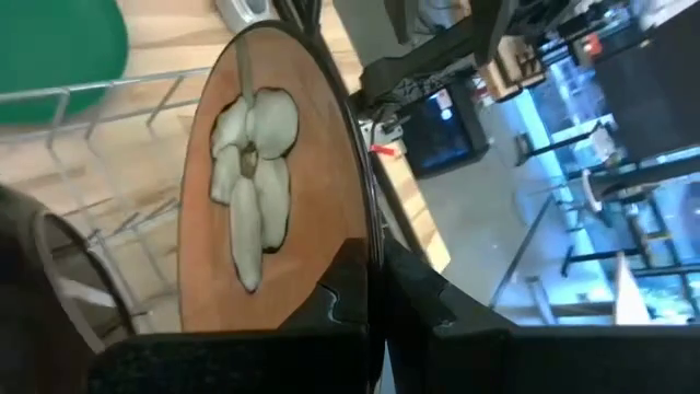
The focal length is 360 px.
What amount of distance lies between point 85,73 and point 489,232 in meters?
3.014

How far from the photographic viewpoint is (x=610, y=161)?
134.91 inches

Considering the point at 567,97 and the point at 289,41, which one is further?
the point at 567,97

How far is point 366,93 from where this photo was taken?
627 millimetres

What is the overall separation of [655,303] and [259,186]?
4.965 metres

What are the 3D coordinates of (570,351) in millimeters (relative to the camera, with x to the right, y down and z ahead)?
(23, 16, 36)

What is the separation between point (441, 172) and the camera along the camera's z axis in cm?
224.5

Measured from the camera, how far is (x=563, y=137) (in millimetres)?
3721

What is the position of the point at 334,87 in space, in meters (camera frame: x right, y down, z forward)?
(-0.004, -0.033, 0.109)

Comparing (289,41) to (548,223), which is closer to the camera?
(289,41)

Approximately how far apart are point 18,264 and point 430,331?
221 mm

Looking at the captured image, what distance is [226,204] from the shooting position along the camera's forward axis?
178mm

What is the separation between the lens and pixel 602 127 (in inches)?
135.73

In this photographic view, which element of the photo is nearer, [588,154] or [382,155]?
[382,155]

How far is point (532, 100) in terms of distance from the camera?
378.9 centimetres

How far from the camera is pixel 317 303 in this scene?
0.221 ft

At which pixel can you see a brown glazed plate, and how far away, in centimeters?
(263, 174), 15.4 centimeters

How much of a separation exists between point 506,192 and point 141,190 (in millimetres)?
3537
